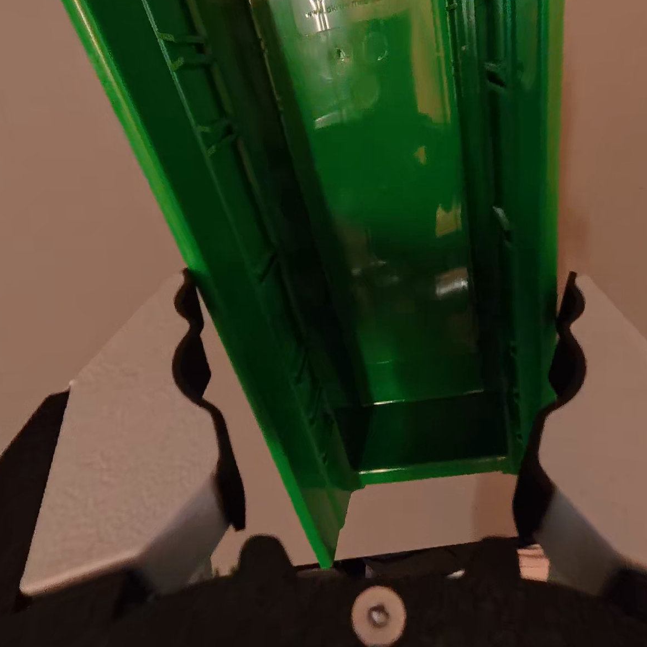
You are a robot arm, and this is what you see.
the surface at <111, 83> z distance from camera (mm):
110
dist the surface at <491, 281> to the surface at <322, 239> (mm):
82
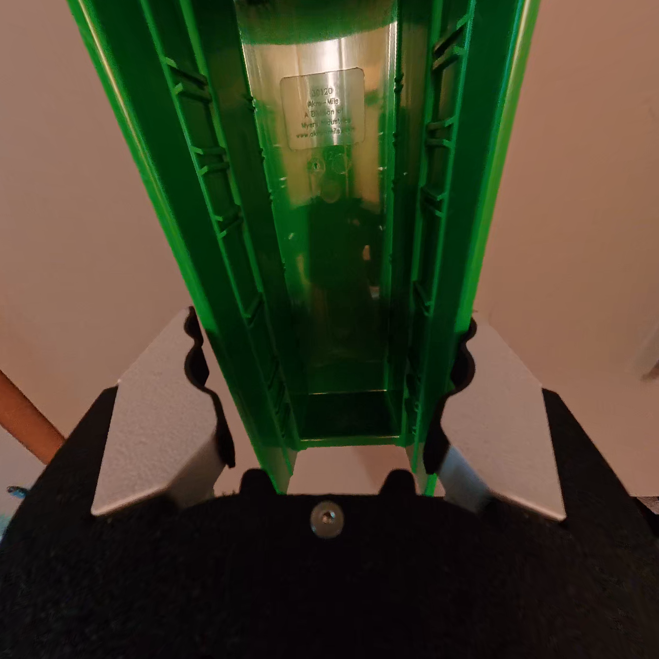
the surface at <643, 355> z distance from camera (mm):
237
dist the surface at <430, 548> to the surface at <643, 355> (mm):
316
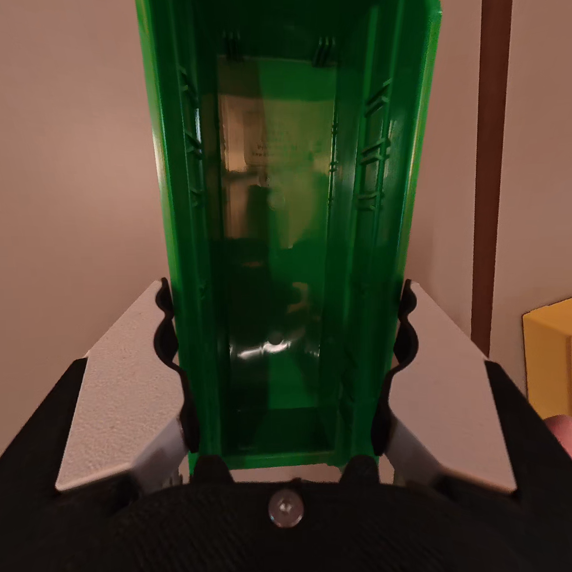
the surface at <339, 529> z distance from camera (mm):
45
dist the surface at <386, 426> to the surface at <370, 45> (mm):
172
